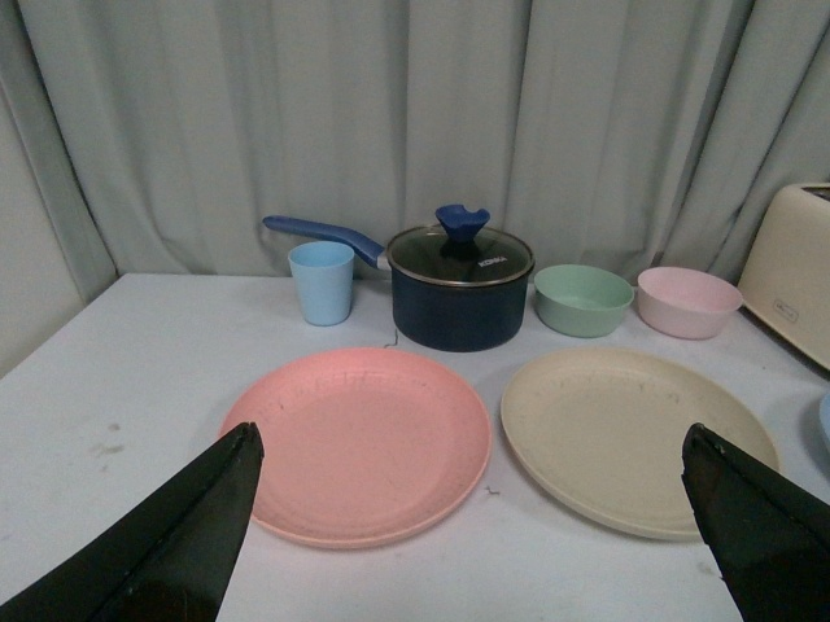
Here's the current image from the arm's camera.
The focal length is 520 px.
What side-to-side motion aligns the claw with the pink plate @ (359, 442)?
That's 2.2 inches to the left.
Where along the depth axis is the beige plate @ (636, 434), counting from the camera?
Roughly 18.3 inches.
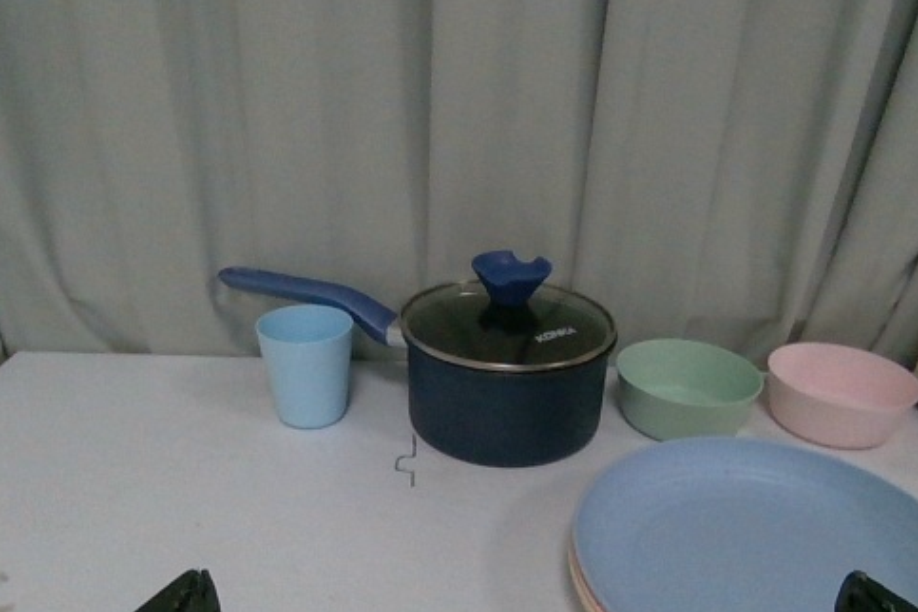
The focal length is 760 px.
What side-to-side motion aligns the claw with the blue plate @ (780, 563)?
That's 8.1 inches to the right.
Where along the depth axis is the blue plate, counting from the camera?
Roughly 18.8 inches.
